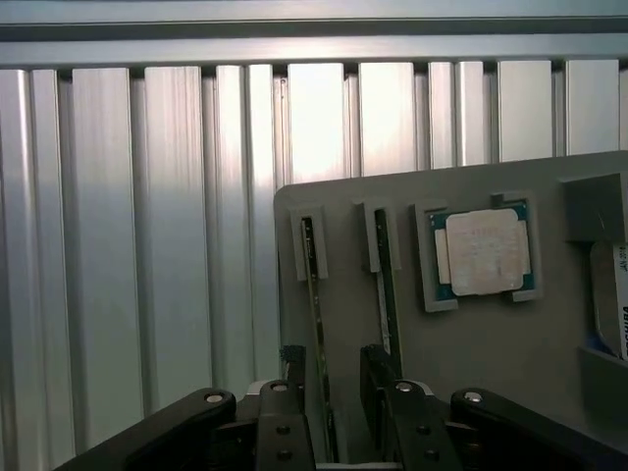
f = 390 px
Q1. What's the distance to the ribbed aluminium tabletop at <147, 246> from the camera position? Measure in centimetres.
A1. 21.3 cm

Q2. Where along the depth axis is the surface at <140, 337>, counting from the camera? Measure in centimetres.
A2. 21.3 cm

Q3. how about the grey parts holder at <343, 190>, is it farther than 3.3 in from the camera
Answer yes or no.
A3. yes

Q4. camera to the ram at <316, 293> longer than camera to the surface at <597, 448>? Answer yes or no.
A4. yes

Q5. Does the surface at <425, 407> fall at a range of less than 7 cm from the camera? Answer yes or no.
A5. no

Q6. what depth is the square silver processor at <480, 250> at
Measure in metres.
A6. 0.197 m

